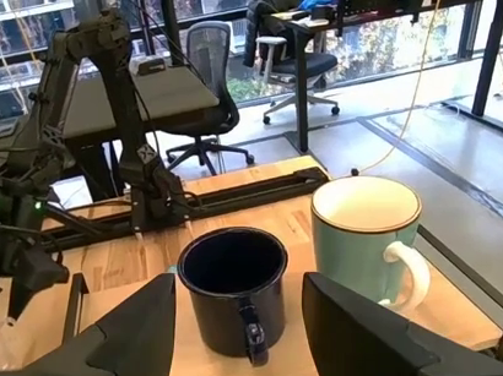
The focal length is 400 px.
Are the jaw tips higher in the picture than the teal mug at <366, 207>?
No.
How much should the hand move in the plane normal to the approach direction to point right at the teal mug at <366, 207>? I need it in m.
Aligning the claw with the teal mug at <366, 207> in the gripper's frame takes 0.132 m right and 0.057 m down.
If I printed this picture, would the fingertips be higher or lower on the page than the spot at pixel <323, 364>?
In the picture, the fingertips appear higher than the spot at pixel <323, 364>.
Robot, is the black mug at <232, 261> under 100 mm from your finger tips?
No
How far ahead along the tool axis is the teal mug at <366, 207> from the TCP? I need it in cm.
About 23.9 cm along the axis.
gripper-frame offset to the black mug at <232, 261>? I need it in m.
Move the gripper 0.017 m right, 0.131 m down and 0.280 m forward.
